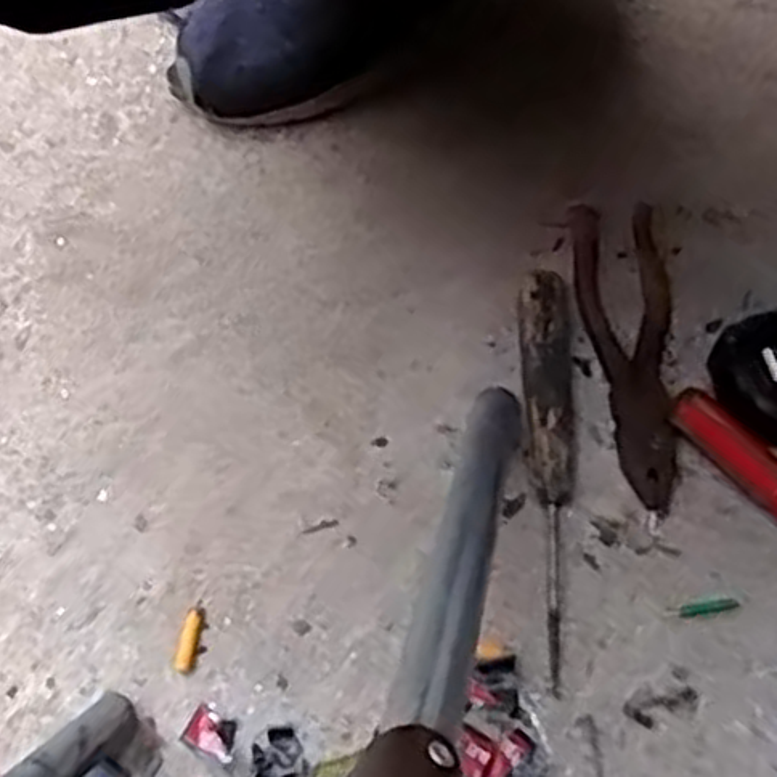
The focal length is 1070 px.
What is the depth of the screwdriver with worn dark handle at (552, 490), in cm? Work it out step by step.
Edge pixels: (541, 269), (555, 697)
Physical size parallel to the image plane ≈ 23.0 cm
Size in the image = √((555 − 541)² + (697 − 269)²) = 428 px
Depth = focal length × physical size ÷ size in the image = 1070 × 23.0 ÷ 428 = 57.5 cm
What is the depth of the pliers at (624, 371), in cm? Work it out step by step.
Edge pixels: (632, 217), (667, 512)
Physical size parallel to the image plane ≈ 16.6 cm
Size in the image = √((667 − 632)² + (512 − 217)²) = 297 px
Depth = focal length × physical size ÷ size in the image = 1070 × 16.6 ÷ 297 = 59.8 cm
